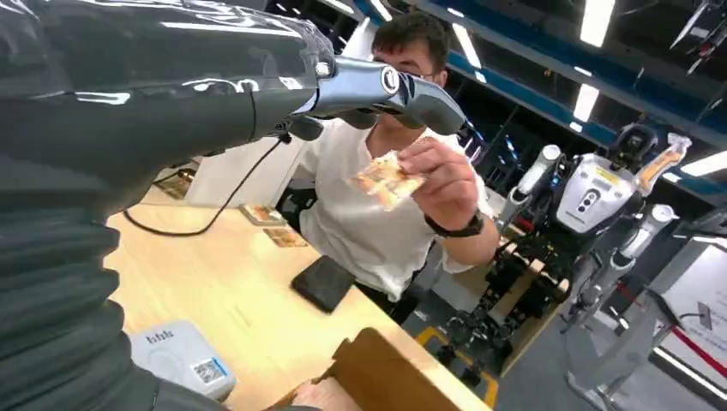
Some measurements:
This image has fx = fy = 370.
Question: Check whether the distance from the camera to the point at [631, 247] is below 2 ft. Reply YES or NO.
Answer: NO.

